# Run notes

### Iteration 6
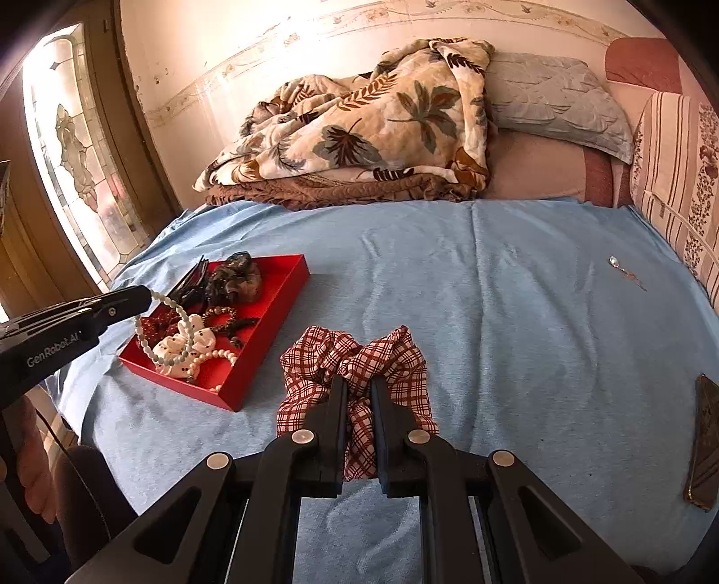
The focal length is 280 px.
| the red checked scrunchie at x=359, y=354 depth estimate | 12.4 cm |
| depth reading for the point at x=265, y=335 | 30.5 cm |

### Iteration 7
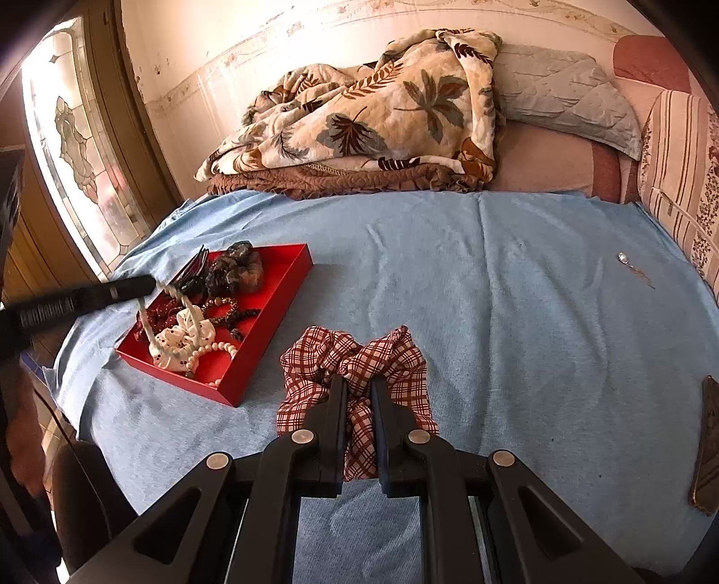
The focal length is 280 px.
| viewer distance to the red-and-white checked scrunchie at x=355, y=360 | 12.3 cm |
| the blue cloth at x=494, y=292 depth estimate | 28.8 cm |
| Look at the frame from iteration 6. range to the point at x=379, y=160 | 50.1 cm |
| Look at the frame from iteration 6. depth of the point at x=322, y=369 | 12.8 cm |

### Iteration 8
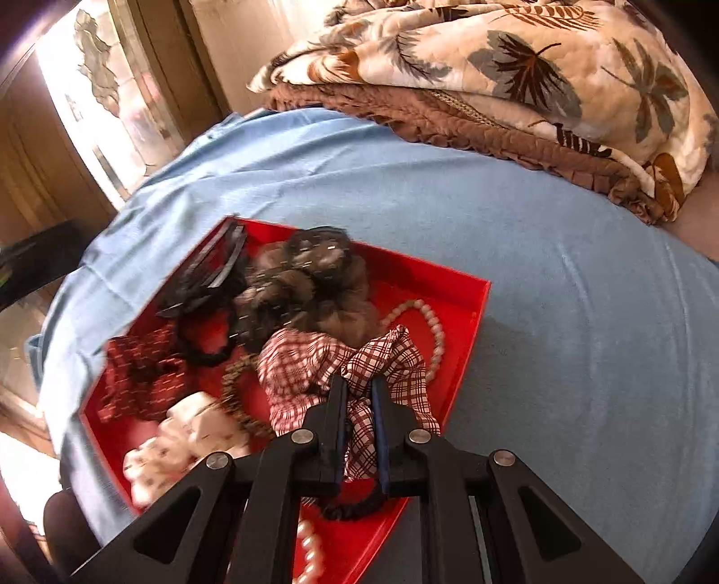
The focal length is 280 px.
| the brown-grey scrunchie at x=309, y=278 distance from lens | 15.6 cm |

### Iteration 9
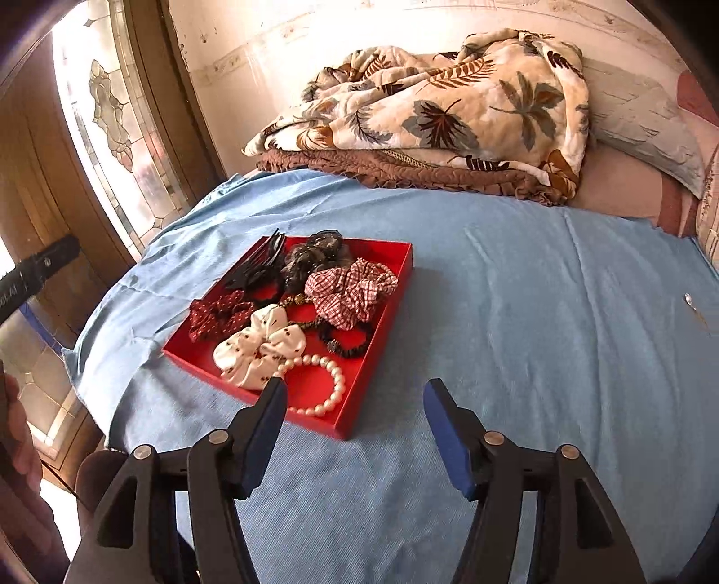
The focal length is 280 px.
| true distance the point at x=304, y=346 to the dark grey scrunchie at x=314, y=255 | 11.1 cm |
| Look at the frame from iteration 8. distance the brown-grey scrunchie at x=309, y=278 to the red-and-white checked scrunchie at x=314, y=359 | 5.2 cm |
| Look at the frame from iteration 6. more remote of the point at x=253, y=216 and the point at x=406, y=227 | The point at x=253, y=216 |
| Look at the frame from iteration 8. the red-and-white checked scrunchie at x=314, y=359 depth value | 12.6 cm |
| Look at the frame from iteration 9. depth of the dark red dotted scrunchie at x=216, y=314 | 30.0 cm |
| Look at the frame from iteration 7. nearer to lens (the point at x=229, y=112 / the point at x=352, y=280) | The point at x=352, y=280 |
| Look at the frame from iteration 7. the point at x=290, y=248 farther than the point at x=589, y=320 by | 16.2 cm |
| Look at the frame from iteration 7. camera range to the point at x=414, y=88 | 39.2 cm |
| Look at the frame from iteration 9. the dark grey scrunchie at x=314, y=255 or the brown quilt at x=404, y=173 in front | The dark grey scrunchie |
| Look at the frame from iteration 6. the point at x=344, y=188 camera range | 57.2 cm |
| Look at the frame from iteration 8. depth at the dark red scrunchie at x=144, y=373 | 15.6 cm |
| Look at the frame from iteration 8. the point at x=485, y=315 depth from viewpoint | 17.7 cm |
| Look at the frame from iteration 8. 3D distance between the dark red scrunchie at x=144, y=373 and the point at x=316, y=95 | 54.8 cm |
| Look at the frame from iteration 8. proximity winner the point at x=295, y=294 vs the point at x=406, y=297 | The point at x=295, y=294 |
